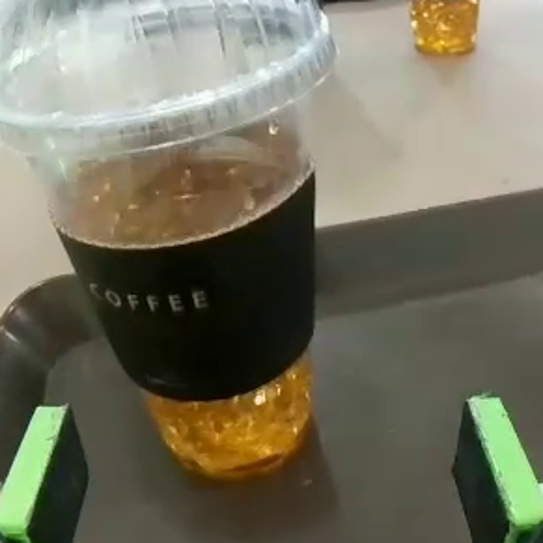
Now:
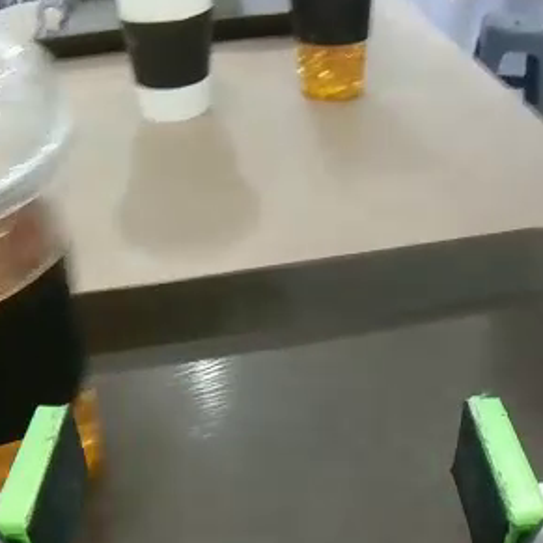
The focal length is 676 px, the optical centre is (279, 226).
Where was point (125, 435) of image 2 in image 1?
[323, 393]
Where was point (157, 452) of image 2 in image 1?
[364, 408]
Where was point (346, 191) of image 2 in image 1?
[488, 138]
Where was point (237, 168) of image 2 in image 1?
[370, 121]
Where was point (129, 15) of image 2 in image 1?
out of view
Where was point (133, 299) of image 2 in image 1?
hidden
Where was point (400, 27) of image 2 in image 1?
out of view
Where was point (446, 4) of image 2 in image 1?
out of view
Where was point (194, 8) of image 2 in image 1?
out of view
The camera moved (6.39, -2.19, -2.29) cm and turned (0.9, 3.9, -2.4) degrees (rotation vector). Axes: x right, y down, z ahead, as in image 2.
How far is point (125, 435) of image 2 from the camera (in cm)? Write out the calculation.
In image 1: (323, 393)
Lens distortion: too large to triangulate
Depth by eye ≈ 28.2 cm
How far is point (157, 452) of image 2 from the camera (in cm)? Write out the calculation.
In image 1: (364, 408)
Lens distortion: too large to triangulate
Depth by eye ≈ 27.4 cm
